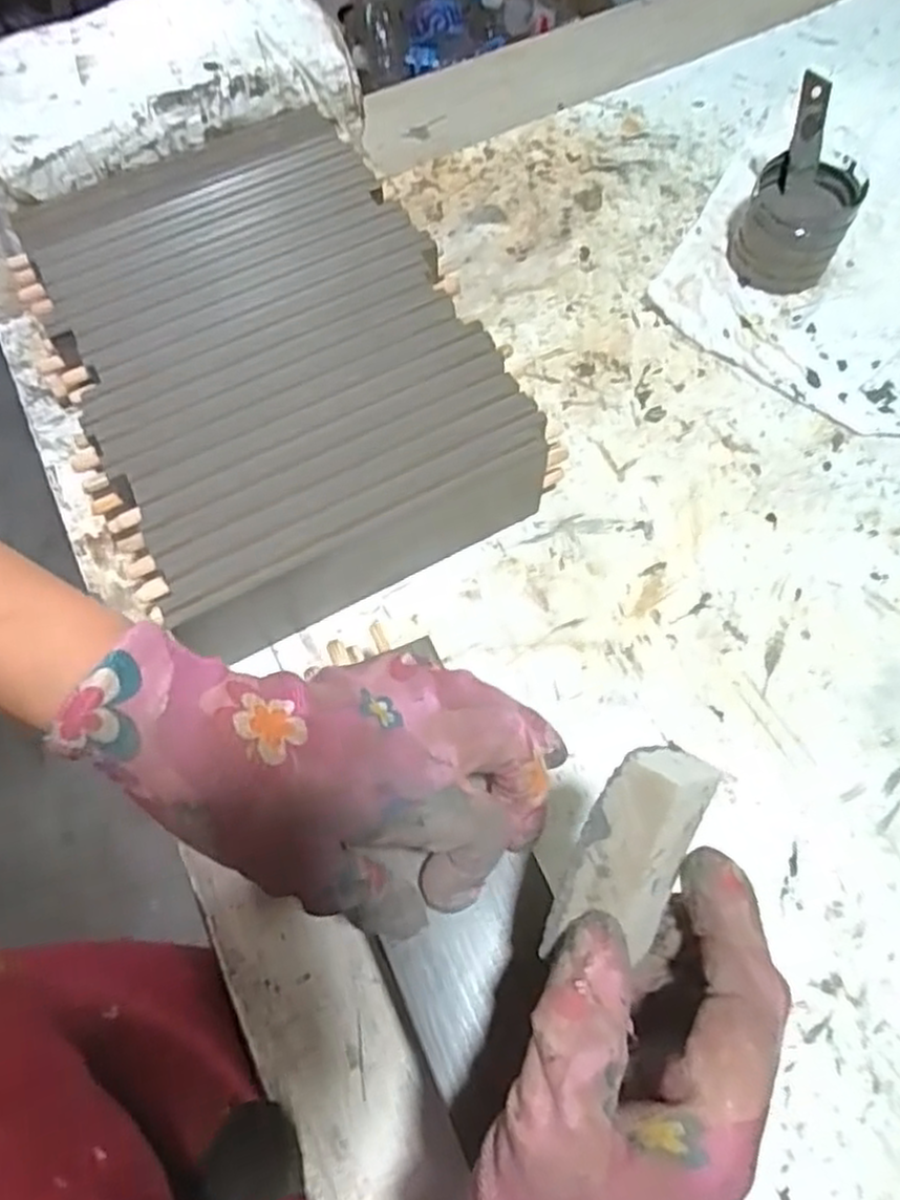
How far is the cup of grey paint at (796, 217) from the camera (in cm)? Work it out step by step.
Opposite edges: (824, 162), (754, 289)
Real size ~ 9.0 cm
Size in pixels = sqrt((824 - 754)**2 + (289 - 162)**2) = 145 px
Focal length ~ 780 px
Distance = focal length * real size / size in pixels = 780 * 9.0 / 145 = 48.4 cm
